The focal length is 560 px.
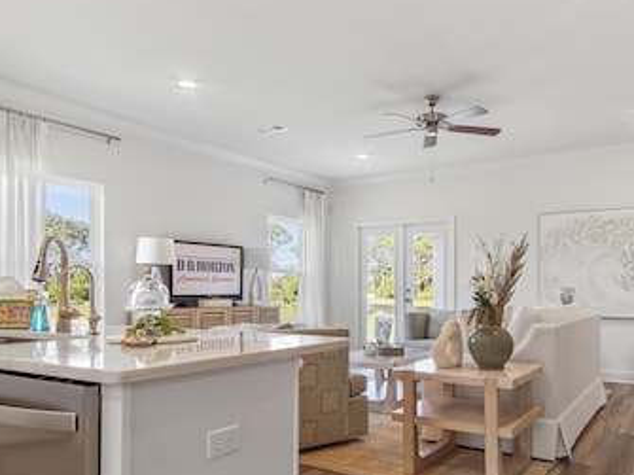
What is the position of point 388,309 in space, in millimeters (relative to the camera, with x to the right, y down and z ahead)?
(1045, 1028, 7921)

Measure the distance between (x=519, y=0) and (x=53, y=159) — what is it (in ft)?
13.2

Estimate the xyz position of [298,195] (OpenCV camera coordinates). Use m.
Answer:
(-0.24, -0.59, 8.01)

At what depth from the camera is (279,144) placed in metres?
6.47

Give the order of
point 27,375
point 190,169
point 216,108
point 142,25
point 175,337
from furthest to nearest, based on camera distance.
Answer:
point 190,169, point 216,108, point 142,25, point 175,337, point 27,375

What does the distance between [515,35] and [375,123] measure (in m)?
2.16

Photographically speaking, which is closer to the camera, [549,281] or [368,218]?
[549,281]

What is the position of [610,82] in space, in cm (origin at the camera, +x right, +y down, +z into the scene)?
(229, -121, 422)

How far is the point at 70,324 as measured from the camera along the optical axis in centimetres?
238

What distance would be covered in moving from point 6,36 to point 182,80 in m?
1.17

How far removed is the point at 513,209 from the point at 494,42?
362 cm

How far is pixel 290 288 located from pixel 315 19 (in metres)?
4.83

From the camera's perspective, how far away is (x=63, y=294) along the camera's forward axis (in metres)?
2.40

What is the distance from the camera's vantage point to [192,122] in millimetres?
5670

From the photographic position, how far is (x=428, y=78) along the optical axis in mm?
4260

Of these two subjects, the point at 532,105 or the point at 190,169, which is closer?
the point at 532,105

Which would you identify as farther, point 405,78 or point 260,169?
point 260,169

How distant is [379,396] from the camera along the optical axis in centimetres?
524

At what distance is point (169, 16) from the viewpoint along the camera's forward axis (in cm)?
346

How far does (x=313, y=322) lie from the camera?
7988 millimetres

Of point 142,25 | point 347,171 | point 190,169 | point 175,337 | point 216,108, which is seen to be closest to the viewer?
point 175,337

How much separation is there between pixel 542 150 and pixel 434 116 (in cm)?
251

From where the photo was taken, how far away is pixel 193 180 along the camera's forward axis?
6441 millimetres
